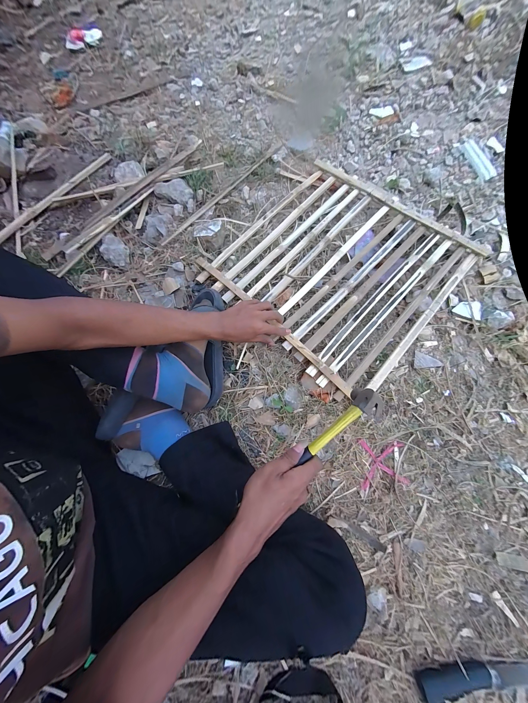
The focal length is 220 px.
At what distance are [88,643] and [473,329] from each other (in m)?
0.853

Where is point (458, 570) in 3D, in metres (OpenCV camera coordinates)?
(0.329, 0.370, 0.376)

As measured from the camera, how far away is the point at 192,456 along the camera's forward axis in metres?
0.398

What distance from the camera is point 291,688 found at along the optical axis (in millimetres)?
334

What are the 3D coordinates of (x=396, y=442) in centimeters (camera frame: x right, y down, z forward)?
(26.0, 17.8, 43.8)

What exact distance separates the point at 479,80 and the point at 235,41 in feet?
2.911

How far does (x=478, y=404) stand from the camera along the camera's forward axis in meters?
0.471

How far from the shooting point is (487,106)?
66.2cm

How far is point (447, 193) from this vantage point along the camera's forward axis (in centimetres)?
62.0

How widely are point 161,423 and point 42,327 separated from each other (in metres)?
0.237

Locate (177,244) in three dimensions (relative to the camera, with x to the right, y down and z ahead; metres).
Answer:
(-0.234, -0.288, 0.601)

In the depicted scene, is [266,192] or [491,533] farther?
[266,192]

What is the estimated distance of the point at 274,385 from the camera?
0.474 m

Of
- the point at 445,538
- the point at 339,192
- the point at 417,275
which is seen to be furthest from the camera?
the point at 339,192

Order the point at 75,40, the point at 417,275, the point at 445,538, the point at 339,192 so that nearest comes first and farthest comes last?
the point at 445,538
the point at 417,275
the point at 339,192
the point at 75,40

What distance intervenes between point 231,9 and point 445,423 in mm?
1730

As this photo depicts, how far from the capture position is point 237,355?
1.660ft

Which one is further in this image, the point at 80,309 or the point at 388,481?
the point at 388,481

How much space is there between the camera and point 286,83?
812 mm

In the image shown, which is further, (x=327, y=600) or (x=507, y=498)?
(x=507, y=498)

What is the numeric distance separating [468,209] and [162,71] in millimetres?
1167

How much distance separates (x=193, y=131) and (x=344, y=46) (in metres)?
0.669

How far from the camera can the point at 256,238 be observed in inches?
23.12
